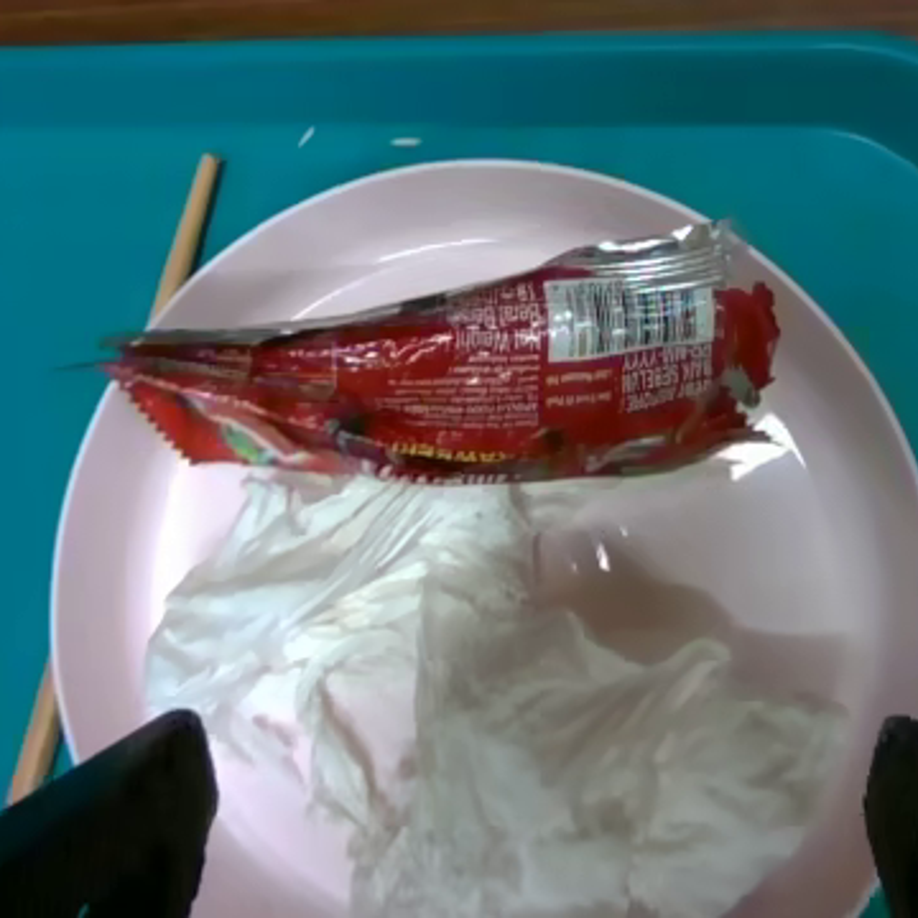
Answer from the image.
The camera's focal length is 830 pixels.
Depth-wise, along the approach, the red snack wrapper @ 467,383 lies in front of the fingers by 7.5 centimetres.
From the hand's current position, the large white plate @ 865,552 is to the right.
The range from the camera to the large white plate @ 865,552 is 16.2 centimetres.
